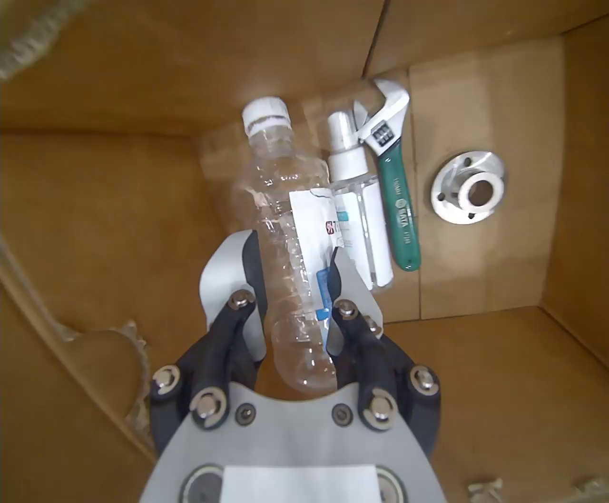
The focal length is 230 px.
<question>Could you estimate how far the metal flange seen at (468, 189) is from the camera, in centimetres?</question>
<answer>15.6</answer>
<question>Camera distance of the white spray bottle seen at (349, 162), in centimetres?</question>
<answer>15.7</answer>
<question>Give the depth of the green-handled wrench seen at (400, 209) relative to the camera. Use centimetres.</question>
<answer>18.1</answer>
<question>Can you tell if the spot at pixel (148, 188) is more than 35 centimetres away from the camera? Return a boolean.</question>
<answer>false</answer>
